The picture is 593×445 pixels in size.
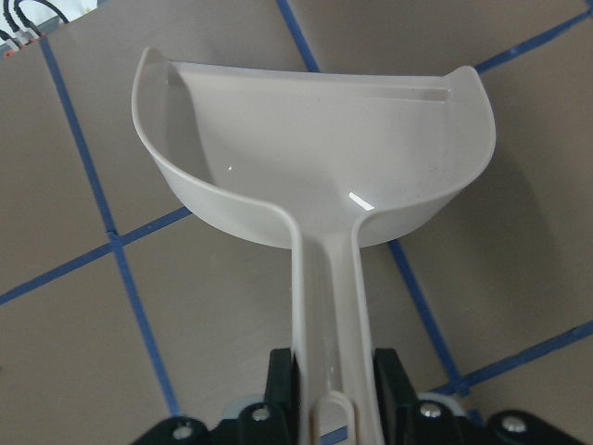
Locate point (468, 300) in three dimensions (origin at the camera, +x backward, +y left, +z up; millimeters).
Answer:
(-368, -145, -66)

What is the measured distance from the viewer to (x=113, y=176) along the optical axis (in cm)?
42.2

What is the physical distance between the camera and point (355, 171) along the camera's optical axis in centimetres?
29.5

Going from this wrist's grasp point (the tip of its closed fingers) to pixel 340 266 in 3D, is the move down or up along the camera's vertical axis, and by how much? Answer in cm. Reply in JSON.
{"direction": "up", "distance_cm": 4.0}

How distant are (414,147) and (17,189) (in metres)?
0.389

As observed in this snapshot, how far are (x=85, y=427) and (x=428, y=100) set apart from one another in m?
0.413

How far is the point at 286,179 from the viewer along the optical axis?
0.291m

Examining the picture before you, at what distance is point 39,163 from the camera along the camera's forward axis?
43.3cm

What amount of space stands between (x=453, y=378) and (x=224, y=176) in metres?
0.254

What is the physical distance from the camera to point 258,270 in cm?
39.4

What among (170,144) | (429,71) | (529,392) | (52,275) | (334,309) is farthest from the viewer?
(52,275)

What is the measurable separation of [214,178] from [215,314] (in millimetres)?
158

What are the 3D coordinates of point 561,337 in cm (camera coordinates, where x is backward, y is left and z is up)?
(-35.5, -21.7, -9.4)

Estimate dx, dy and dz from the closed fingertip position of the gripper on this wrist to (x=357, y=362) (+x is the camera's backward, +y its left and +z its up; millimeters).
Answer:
(12, -8, 10)

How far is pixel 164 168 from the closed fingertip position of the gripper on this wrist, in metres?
0.123

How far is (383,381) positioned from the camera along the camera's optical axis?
137 mm

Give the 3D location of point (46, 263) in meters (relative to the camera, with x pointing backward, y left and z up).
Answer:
(-0.421, 0.247, -0.039)

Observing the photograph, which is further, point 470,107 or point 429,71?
point 429,71

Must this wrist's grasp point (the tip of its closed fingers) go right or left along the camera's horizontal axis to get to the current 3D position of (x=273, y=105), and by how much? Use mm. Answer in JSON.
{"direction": "left", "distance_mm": 30}

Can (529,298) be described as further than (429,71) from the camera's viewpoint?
No

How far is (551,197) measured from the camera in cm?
36.7

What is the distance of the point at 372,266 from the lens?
0.381 meters

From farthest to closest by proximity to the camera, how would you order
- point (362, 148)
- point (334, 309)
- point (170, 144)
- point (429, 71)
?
point (429, 71), point (362, 148), point (170, 144), point (334, 309)

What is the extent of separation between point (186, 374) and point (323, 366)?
0.278 meters

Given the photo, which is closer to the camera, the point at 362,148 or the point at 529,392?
the point at 362,148

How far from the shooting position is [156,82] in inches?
11.17

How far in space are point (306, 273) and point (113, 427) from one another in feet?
1.080
